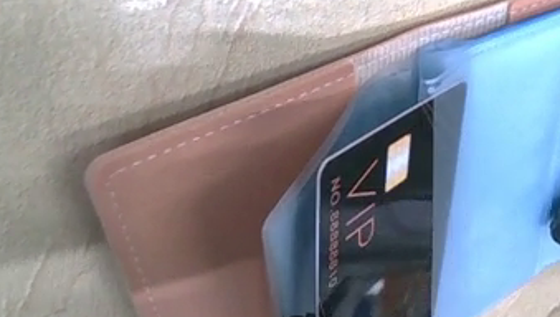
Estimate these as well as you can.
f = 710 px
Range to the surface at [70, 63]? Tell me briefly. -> Approximately 13.4 cm.
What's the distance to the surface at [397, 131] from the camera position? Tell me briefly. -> About 14.0 cm.
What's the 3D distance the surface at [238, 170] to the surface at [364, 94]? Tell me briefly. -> About 3.3 cm, straight-line.
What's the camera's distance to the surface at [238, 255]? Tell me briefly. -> Somewhere near 17.0 cm.
